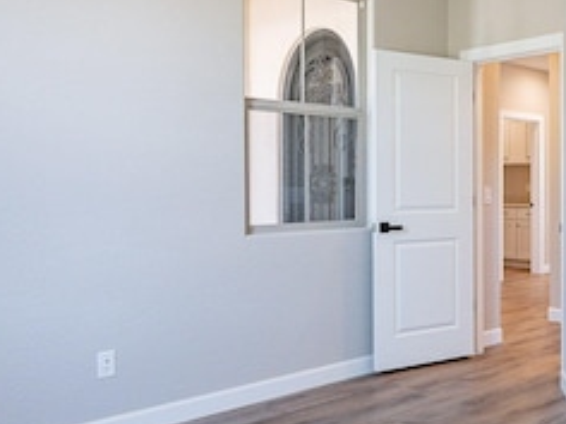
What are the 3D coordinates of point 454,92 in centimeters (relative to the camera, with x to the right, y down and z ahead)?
(118, -83, 444)

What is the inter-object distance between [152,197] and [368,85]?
5.08 ft

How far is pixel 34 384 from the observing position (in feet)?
11.1

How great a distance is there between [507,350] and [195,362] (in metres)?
2.25

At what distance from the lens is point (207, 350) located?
3.78 m

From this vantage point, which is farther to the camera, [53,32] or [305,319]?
[305,319]

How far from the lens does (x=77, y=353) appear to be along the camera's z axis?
347cm

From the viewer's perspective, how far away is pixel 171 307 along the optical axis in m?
3.68

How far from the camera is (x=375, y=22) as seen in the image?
4304mm

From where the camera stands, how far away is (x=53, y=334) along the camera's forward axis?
3409 millimetres

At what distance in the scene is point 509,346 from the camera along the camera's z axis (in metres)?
4.81

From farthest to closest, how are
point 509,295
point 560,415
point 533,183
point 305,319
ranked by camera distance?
point 533,183, point 509,295, point 305,319, point 560,415

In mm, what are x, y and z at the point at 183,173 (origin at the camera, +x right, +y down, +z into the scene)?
(-458, -203, 3696)

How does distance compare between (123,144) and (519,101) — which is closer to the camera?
(123,144)

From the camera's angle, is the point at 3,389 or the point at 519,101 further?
the point at 519,101

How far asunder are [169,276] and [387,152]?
1518 mm

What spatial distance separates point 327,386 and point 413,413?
719mm

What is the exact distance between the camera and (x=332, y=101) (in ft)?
14.0

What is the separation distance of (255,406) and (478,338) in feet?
5.52

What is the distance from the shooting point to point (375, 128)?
4249mm

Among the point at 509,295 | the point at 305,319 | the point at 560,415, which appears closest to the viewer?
the point at 560,415

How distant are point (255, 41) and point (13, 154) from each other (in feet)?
4.57

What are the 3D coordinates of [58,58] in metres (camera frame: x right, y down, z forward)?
(-0.95, -0.70, 3.38)
